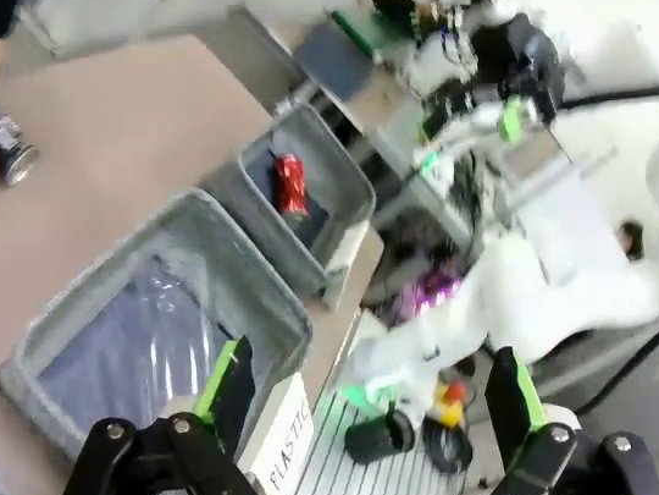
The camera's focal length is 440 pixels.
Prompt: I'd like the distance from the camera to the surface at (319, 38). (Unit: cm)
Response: 156.0

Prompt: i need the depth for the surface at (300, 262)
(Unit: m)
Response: 0.577

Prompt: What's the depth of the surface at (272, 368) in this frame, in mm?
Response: 523

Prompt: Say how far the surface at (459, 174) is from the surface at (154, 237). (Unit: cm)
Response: 197.5

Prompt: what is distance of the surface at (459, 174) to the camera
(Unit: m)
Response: 2.209

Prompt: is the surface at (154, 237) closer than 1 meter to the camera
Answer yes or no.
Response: Yes.

